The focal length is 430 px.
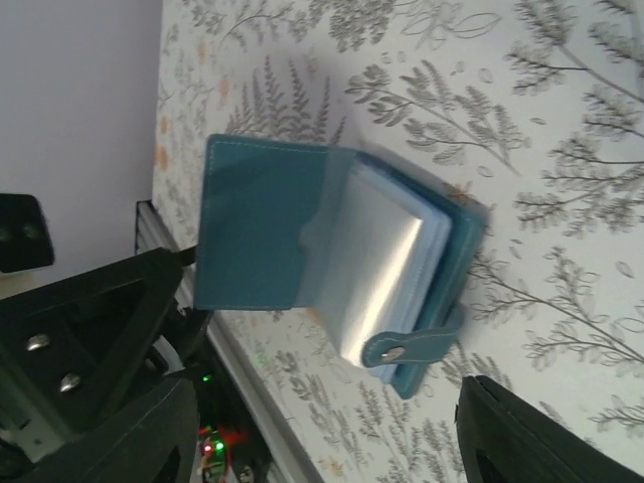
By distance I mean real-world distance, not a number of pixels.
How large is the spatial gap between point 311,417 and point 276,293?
0.373ft

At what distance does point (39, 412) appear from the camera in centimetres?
16.8

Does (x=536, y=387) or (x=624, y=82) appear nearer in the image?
(x=624, y=82)

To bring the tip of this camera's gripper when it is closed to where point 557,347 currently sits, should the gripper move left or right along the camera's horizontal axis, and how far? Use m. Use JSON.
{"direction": "right", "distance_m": 0.084}

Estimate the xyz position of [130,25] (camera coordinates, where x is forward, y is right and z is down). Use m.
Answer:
(0.483, -0.215, -0.242)

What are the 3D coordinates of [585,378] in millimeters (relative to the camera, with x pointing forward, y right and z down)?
(150, 93, 48)

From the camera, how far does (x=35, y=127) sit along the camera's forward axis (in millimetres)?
488

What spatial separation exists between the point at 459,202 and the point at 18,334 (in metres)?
0.19

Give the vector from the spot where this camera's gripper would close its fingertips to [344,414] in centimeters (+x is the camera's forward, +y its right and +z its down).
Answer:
(17.5, 1.2, 7.4)

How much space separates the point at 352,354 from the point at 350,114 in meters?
0.13

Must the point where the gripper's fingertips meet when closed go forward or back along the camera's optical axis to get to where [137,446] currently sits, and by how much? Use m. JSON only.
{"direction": "back", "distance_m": 0.026}

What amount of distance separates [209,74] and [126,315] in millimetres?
258

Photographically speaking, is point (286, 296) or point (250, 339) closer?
point (286, 296)

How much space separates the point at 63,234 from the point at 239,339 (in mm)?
346

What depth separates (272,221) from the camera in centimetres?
22.3

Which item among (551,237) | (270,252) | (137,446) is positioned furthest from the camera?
(270,252)

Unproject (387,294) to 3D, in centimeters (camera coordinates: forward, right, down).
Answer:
(20.2, 3.1, 2.5)

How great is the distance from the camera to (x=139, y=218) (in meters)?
0.61

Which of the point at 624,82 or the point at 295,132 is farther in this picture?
the point at 295,132

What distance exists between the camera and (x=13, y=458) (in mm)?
213

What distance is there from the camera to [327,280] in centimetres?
24.2

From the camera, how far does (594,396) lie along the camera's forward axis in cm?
14.8

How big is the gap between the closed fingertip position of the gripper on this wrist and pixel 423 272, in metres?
0.10

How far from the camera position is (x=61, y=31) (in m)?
0.45

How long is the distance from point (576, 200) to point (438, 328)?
7.5 cm

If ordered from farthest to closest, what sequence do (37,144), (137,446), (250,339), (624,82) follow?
1. (37,144)
2. (250,339)
3. (624,82)
4. (137,446)

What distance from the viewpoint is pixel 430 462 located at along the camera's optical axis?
215 millimetres
